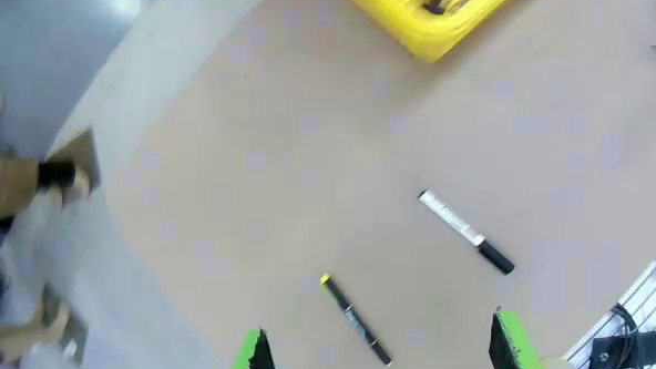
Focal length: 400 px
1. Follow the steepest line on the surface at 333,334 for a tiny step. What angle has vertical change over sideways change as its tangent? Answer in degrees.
0
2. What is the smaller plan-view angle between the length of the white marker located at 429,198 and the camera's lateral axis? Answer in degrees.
40
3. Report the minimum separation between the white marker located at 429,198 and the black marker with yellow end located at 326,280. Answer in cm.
13.7
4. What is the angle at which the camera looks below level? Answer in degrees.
77
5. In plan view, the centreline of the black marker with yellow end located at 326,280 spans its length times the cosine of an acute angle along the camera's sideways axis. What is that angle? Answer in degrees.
54
